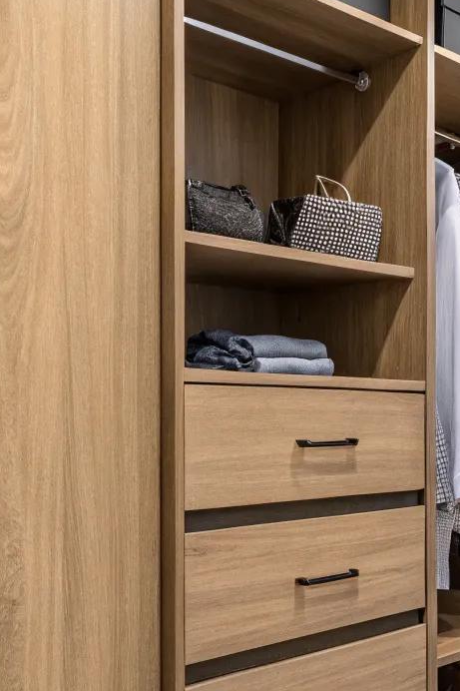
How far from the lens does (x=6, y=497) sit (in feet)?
4.14

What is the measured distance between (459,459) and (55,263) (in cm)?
102

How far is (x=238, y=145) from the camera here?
2151mm

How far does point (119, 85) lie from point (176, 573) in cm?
79

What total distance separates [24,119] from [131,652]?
83 cm

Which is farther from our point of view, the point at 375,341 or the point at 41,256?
the point at 375,341

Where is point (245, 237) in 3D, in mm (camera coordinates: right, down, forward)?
(35, -203, 1670)

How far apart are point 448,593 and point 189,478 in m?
1.37

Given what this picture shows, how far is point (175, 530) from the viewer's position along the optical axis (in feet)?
4.55

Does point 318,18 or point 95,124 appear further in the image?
point 318,18

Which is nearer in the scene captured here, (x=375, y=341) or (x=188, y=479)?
(x=188, y=479)

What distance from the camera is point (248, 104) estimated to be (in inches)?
85.7

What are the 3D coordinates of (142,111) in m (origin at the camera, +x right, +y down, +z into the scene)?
(-0.14, -0.38, 1.47)

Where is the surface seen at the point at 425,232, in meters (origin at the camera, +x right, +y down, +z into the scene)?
(0.42, -0.24, 1.82)

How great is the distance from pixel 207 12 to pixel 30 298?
2.71ft

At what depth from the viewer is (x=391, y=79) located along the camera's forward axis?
1935 millimetres

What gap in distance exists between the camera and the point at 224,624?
142 centimetres

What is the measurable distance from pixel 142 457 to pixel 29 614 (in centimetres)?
30

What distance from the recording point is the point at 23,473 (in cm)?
128

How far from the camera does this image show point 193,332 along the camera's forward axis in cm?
202

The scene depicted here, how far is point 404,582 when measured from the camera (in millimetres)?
1701
